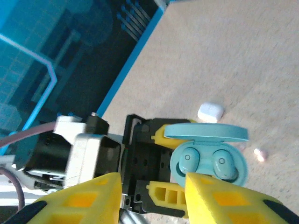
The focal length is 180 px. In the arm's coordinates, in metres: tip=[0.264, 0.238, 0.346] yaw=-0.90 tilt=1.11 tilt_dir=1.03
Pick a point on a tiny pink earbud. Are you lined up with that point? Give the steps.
Tiny pink earbud: pixel (260, 154)
Spot straight below the gripper: (263, 208)
Offset right in the picture ≈ 0.024 m
Offset up in the picture ≈ 0.092 m
Picture right, in the arm's axes = (cos(yaw), sin(yaw)) = (cos(-0.90), sin(-0.90)) = (0.622, -0.783)
Picture up, in the arm's axes = (-sin(yaw), cos(yaw)) = (0.783, 0.622)
Move = offset right × picture right + offset up × picture up = 0.024 × (0.622, -0.783) + 0.092 × (0.783, 0.622) = (0.087, 0.038) m
Goal = tip + move = (0.264, 0.238) + (0.087, 0.038) = (0.351, 0.276) m
Length of the move = √(0.087² + 0.038²) = 0.095 m
Lined up (within 0.02 m)? 0.095 ≥ 0.02, so no
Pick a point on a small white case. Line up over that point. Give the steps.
Small white case: pixel (210, 112)
Spot straight below the gripper: (263, 208)
Offset right in the picture ≈ -0.050 m
Offset up in the picture ≈ 0.210 m
Picture right, in the arm's axes = (cos(yaw), sin(yaw)) = (cos(-0.90), sin(-0.90)) = (0.622, -0.783)
Picture up, in the arm's axes = (-sin(yaw), cos(yaw)) = (0.783, 0.622)
Move = offset right × picture right + offset up × picture up = -0.050 × (0.622, -0.783) + 0.210 × (0.783, 0.622) = (0.133, 0.170) m
Goal = tip + move = (0.264, 0.238) + (0.133, 0.170) = (0.397, 0.408) m
Length of the move = √(0.133² + 0.170²) = 0.216 m
Lined up before moving (within 0.02 m)? 0.216 ≥ 0.02, so no
